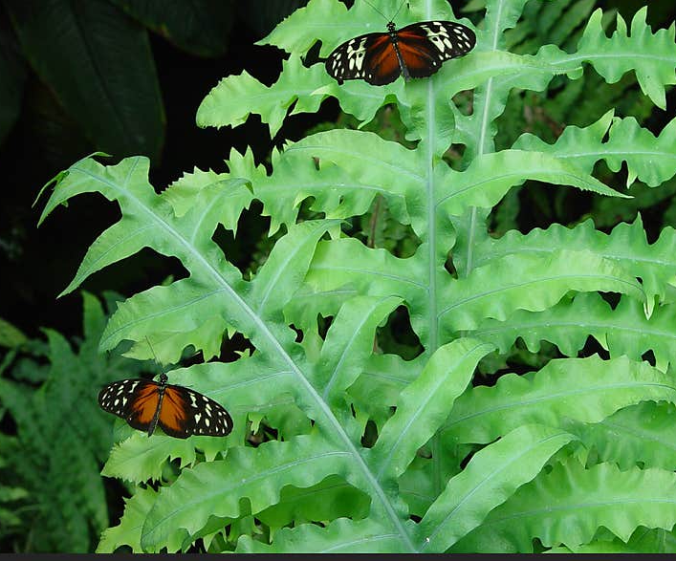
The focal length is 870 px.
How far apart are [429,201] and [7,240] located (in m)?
2.46

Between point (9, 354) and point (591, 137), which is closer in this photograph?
point (591, 137)

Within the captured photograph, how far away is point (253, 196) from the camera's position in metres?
0.94

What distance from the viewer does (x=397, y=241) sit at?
62.4 inches

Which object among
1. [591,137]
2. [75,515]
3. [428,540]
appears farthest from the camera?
[75,515]

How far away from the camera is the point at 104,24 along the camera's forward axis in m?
2.56

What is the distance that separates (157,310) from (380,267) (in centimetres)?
23

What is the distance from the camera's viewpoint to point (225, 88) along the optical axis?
1.02 meters

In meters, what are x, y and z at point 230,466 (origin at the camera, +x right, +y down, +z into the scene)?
(-0.10, 0.17, 0.81)

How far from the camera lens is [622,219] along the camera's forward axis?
5.93 ft

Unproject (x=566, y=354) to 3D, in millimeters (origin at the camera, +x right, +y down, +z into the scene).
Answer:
(240, 77, 908)

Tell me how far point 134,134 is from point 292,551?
6.06ft

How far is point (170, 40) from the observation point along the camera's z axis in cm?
240

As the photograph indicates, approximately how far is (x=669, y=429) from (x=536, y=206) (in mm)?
1234

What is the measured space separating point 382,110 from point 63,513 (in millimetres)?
1143

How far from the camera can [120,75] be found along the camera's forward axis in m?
2.48

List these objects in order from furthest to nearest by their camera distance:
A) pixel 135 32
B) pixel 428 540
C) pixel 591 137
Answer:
pixel 135 32 > pixel 591 137 > pixel 428 540

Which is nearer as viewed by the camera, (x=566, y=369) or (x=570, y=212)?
(x=566, y=369)

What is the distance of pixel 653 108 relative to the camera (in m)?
2.05

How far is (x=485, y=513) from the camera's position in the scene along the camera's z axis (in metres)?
0.76

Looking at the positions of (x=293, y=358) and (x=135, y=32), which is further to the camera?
(x=135, y=32)

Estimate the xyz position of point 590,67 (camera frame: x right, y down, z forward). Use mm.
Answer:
(619, -523, 2110)

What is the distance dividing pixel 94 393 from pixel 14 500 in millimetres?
395
